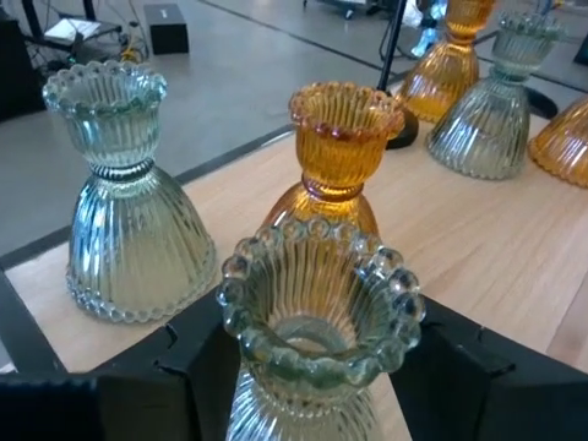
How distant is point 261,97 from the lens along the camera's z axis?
253.6cm

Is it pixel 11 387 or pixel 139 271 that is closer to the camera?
pixel 11 387

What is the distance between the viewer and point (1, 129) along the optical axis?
2046 millimetres

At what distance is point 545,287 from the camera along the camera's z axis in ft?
0.665

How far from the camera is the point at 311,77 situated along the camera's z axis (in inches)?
111.37

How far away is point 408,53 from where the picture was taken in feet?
10.475

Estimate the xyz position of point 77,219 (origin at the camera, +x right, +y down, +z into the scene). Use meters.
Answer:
(-0.087, 0.000, 0.154)

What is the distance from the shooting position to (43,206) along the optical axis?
1.637 metres

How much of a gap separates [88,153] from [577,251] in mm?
249

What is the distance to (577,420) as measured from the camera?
0.045 m

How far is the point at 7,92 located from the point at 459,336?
258.5 cm

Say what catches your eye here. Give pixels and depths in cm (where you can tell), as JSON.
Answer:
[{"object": "amber holder", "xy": [342, 156], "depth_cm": 12.8}, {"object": "clear holder", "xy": [316, 321]}]

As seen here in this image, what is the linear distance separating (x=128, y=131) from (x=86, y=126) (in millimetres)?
12

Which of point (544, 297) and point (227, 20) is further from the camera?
point (227, 20)

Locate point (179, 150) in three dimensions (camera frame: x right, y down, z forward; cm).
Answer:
(-59.3, -36.3, 202.0)

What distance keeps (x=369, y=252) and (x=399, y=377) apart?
1.15 inches

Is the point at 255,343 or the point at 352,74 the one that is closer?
the point at 255,343

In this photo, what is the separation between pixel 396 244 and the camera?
215 mm
